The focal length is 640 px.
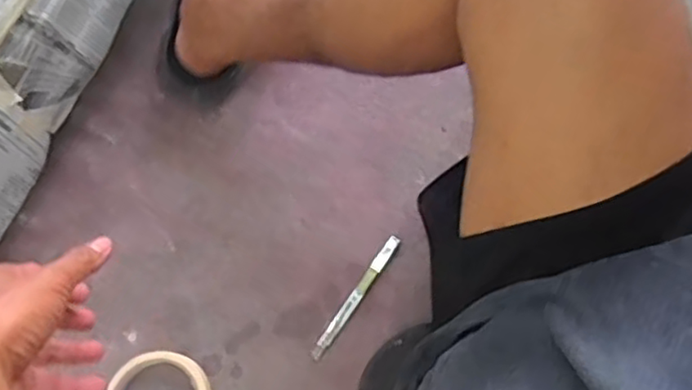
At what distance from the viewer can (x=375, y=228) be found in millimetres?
666

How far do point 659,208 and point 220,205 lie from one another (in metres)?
0.429

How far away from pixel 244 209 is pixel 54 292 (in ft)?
0.976

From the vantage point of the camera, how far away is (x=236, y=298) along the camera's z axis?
65.2 centimetres

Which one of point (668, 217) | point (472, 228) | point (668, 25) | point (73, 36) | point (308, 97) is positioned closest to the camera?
point (668, 25)

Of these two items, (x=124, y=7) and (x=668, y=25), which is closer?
(x=668, y=25)

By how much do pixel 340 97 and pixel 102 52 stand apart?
253 millimetres

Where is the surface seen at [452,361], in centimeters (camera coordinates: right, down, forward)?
(7.5, 11.6, 45.6)

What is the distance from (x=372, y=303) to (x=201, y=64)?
297mm

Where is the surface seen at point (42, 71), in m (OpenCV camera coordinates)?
(-0.279, -0.114, 0.596)

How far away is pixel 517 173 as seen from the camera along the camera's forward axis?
0.424 m

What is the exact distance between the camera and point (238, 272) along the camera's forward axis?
2.165 ft

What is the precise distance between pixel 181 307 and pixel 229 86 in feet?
0.759

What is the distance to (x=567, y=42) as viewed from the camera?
1.181 ft

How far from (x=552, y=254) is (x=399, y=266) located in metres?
0.246

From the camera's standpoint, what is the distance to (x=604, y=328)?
36.7 centimetres

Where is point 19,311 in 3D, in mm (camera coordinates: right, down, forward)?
(-179, 63, 364)

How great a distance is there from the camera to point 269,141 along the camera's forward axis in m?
0.692

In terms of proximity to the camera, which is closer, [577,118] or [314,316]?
[577,118]

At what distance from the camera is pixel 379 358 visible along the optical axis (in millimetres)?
606

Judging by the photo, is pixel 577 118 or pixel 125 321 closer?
pixel 577 118

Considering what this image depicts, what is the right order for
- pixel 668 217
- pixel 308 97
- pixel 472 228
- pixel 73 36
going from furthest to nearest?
pixel 308 97
pixel 73 36
pixel 472 228
pixel 668 217

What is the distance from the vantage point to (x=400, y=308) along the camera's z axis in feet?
2.059
